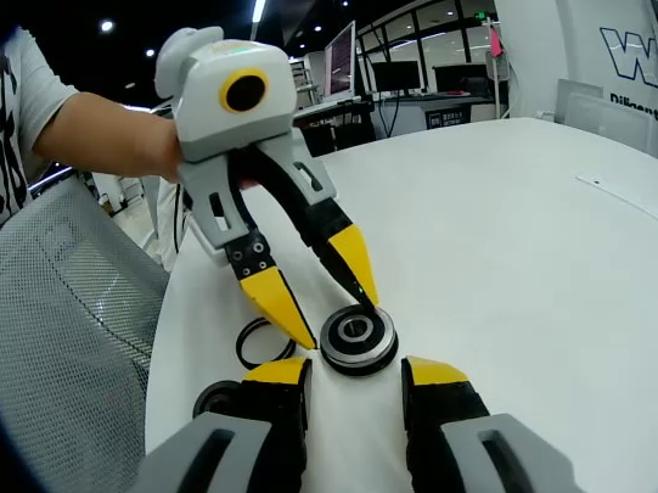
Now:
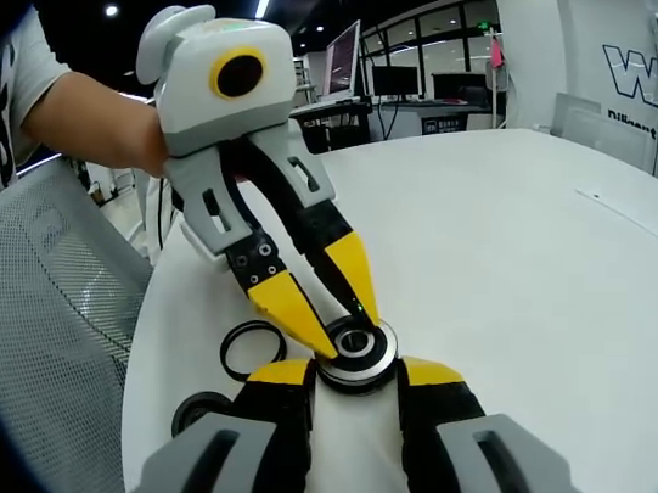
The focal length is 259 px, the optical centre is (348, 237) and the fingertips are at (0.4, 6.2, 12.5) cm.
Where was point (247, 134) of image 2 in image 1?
[255, 143]
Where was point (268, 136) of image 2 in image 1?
[274, 144]
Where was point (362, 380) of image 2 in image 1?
[362, 362]
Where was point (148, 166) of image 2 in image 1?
[166, 172]
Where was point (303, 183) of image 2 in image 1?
[307, 184]
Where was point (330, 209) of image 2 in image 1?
[332, 206]
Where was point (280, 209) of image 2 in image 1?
[288, 208]
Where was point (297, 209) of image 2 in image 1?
[304, 207]
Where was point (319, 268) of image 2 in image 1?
[324, 258]
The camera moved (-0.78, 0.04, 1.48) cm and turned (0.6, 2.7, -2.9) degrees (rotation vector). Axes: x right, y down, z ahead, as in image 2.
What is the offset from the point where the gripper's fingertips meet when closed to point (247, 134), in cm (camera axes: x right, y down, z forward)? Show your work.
Same point in image 1: (255, 143)
Lens distortion: too large to triangulate
Depth by eye ≈ 13.6 cm
Right of the camera ≈ -6.0 cm
Down from the camera ≈ -6.1 cm
From the fingertips = (right, down, depth) - fingertips = (-6.0, -6.1, 13.6) - (0.4, 6.2, 12.5) = (-6.4, -12.3, 1.1) cm
Would the fingertips close on that exact spot? no
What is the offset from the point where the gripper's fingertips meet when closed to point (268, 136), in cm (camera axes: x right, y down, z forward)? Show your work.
Same point in image 1: (274, 144)
Lens distortion: small
Without the rotation = (274, 144) rotated by (-0.6, -2.7, 2.9) degrees = (266, 142)
Disparity in y = 142 - 136 = 6 px, too small to triangulate
Depth by eye ≈ 14.2 cm
Right of the camera ≈ -4.9 cm
Down from the camera ≈ -6.1 cm
From the fingertips = (right, down, depth) - fingertips = (-4.9, -6.1, 14.2) - (0.4, 6.2, 12.5) = (-5.3, -12.3, 1.7) cm
Would the fingertips close on that exact spot? no
